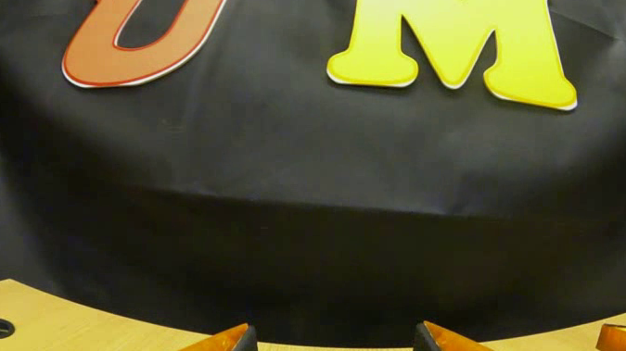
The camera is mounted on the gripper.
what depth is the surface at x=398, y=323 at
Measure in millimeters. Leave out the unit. 303
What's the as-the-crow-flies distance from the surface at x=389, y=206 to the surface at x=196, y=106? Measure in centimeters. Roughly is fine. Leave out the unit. 26
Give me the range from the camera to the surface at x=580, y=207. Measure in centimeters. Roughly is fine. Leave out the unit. 28
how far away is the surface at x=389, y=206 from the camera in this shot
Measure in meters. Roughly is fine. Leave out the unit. 0.30
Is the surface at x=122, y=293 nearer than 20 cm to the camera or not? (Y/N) N
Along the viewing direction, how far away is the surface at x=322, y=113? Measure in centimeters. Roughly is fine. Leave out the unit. 32
